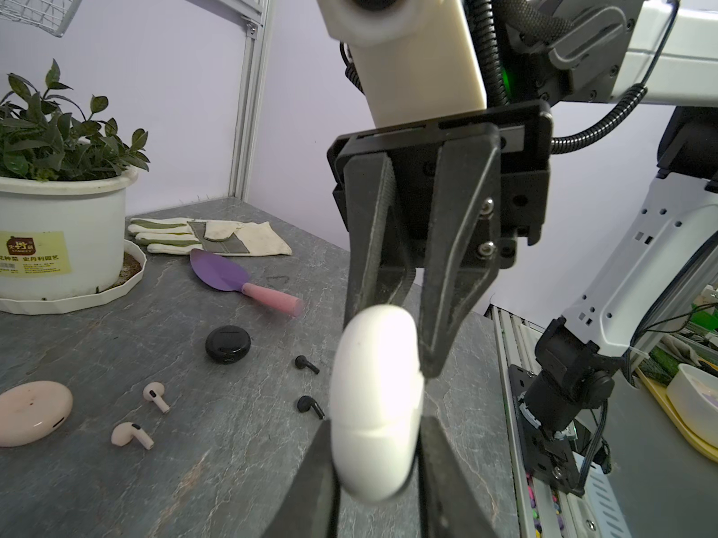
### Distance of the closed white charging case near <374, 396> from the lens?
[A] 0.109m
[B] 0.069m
[B] 0.069m

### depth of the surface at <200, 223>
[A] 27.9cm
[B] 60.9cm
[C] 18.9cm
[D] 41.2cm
[B] 60.9cm

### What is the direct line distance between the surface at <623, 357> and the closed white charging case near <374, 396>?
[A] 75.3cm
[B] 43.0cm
[B] 43.0cm

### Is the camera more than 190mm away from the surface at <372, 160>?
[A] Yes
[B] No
[B] No

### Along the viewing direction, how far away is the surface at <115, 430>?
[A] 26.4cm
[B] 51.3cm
[A] 26.4cm

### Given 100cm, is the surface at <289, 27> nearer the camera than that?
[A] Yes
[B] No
[A] Yes

